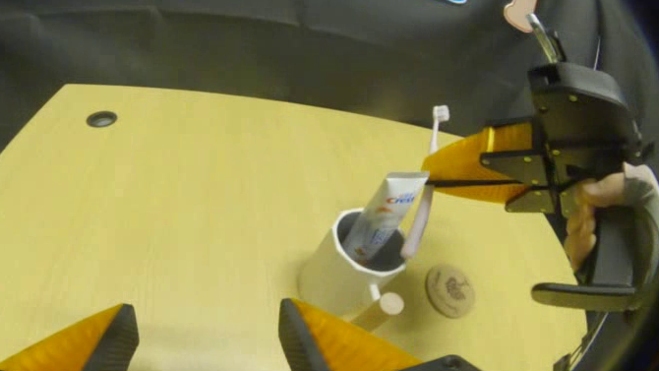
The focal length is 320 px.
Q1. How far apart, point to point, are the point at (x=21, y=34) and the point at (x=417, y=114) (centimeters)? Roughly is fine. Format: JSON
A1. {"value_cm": 111}

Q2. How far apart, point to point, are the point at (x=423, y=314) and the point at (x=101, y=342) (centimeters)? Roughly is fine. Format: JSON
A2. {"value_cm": 38}

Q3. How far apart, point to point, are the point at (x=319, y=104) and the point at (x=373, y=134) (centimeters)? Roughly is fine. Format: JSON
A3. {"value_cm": 17}

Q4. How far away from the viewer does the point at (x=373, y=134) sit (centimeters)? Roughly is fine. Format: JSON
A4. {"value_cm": 71}

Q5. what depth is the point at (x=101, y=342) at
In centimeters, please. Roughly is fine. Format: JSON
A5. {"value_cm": 8}

